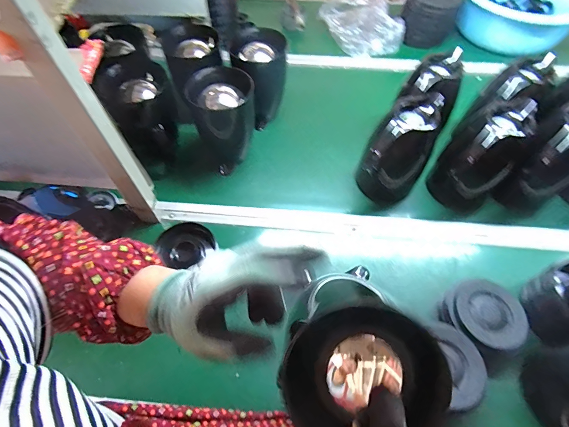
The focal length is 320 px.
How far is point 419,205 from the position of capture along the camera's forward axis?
72.7cm

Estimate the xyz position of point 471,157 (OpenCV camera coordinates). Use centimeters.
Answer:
(31.7, -9.5, 55.3)

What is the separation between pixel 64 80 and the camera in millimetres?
387

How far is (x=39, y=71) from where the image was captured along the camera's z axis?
372 mm

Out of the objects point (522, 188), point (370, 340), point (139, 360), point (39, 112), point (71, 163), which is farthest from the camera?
point (522, 188)

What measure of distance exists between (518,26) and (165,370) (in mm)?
1247

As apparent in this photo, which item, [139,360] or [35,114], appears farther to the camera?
[139,360]

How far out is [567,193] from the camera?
69.3 cm

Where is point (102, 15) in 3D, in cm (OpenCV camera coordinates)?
(-45.2, -49.3, 77.1)

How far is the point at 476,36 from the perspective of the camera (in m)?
0.950

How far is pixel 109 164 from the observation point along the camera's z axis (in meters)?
0.559

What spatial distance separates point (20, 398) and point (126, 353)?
0.358 meters

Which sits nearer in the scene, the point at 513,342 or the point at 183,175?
the point at 513,342

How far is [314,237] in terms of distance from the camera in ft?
2.249

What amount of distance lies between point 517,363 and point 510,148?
35.9cm

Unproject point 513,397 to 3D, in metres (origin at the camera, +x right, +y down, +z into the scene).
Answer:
(0.352, 0.284, 0.511)

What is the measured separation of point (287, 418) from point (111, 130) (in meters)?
0.497

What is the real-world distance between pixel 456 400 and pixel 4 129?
0.824m

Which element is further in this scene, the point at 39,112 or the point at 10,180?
the point at 10,180

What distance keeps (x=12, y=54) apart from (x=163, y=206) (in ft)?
1.255

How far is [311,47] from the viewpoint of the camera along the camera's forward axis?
1.072 m

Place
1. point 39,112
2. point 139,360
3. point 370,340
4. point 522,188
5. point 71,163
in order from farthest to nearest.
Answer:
point 522,188
point 71,163
point 139,360
point 39,112
point 370,340

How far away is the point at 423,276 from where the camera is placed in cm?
63.6
